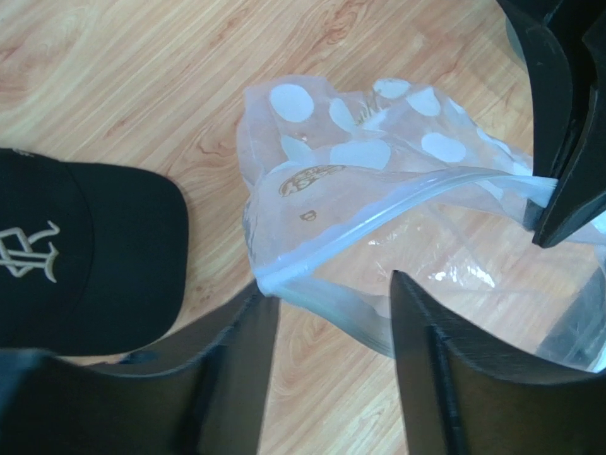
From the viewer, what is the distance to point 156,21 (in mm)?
421

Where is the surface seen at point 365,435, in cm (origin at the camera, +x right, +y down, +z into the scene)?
(5.8, 19.0, 36.7)

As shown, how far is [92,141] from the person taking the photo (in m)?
0.402

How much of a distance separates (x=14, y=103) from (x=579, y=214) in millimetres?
469

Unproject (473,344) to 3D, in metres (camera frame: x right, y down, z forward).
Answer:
(0.035, 0.024, 0.081)

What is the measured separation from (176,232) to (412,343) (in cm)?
29.1

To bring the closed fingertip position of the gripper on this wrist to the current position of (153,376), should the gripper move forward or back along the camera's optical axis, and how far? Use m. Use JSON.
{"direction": "back", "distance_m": 0.092}

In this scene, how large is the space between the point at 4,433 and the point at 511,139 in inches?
18.12

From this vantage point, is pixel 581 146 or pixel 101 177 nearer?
pixel 581 146

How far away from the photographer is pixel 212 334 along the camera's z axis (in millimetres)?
90

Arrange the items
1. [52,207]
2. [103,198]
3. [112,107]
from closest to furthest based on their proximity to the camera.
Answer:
[52,207] < [103,198] < [112,107]

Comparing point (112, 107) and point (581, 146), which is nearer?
point (581, 146)

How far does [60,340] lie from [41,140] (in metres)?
0.185

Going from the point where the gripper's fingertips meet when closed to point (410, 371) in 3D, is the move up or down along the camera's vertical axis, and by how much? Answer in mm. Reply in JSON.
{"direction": "down", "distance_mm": 19}

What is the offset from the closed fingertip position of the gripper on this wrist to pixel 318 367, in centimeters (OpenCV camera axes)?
(0.3, 10.8, 22.7)

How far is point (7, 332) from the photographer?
12.59 inches

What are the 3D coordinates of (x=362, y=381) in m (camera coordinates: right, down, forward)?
(0.056, 0.142, 0.374)

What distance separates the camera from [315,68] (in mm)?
418

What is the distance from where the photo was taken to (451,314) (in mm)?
100

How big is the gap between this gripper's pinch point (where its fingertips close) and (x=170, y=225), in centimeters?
24.9

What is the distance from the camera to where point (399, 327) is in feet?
0.413

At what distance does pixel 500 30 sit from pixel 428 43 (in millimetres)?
85

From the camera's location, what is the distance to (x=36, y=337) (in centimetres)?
34.1

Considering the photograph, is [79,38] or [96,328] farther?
[79,38]

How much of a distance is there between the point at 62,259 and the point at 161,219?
0.079 meters

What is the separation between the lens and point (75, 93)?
1.340 ft

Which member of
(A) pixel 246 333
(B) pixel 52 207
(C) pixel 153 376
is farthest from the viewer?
(B) pixel 52 207
